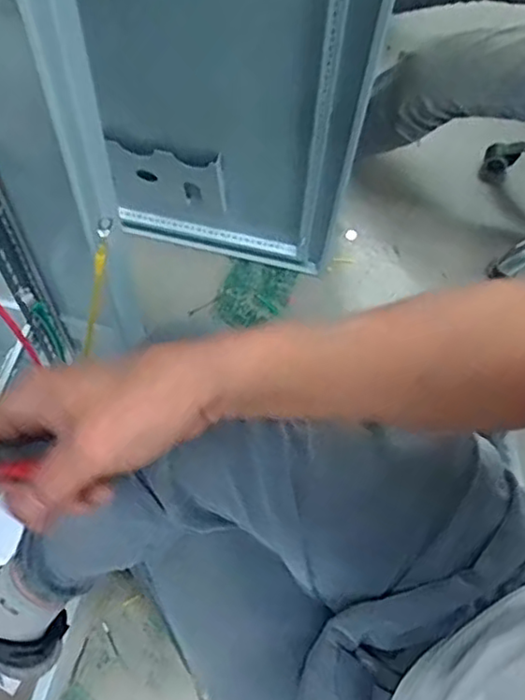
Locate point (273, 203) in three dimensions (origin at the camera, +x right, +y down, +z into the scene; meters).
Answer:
(0.017, -0.249, 1.149)

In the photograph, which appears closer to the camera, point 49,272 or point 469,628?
point 469,628

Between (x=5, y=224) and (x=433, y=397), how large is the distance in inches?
24.26

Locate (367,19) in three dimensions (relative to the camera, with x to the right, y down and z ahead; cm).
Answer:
(10.2, -32.8, 69.0)

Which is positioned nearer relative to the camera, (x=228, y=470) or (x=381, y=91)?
(x=228, y=470)

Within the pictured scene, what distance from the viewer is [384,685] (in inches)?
19.62

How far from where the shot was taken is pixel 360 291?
136.5cm

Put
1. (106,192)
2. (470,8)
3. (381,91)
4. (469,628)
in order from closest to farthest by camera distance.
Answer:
(469,628) < (106,192) < (381,91) < (470,8)

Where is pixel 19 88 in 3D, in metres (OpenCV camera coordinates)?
(-0.241, -0.258, 0.648)

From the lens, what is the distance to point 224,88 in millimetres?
939

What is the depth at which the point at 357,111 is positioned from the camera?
0.874 m

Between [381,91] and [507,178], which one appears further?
[507,178]

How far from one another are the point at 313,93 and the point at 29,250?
0.414 m

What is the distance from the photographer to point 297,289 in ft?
4.453

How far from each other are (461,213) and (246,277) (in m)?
0.480

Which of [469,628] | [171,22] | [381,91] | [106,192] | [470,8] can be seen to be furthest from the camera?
[470,8]

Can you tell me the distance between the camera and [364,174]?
4.669ft

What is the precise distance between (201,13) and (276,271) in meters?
0.573

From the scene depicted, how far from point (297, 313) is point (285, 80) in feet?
1.884

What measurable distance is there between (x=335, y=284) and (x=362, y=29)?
0.684 m

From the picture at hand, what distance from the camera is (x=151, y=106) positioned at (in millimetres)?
1049

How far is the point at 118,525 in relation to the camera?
546 millimetres

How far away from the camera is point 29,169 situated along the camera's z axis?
2.418ft
